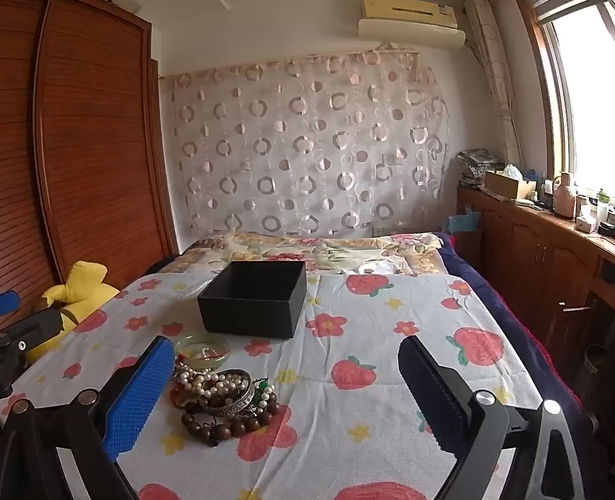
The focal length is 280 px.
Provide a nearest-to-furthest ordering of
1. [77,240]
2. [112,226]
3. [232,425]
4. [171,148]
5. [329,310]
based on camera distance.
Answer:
[232,425] → [329,310] → [77,240] → [112,226] → [171,148]

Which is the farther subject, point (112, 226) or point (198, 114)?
point (198, 114)

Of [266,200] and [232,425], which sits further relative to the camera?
[266,200]

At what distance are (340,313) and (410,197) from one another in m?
1.94

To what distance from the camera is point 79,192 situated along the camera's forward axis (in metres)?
0.77

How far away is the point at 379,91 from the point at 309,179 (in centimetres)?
92.7

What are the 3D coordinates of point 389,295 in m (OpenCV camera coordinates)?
(0.133, 0.072, 0.428)

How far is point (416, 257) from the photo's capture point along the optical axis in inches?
48.18

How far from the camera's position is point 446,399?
0.217 feet

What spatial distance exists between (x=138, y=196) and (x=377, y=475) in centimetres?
139.5

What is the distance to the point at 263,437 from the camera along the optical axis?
0.20 meters

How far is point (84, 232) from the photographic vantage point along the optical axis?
2.615ft

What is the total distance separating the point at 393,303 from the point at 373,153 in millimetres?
1871

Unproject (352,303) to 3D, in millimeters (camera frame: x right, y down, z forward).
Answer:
(70, 81, 415)

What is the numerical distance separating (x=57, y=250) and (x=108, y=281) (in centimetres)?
30.9

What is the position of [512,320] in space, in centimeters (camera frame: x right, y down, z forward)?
(69.2, 22.0, 71.4)

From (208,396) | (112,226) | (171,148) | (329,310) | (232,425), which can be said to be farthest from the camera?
(171,148)

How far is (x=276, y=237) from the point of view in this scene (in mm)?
1619

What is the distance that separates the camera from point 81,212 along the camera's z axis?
0.78m

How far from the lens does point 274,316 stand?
1.078ft

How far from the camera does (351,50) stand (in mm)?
1771

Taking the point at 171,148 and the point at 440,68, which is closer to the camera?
the point at 440,68

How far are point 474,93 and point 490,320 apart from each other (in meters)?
2.34
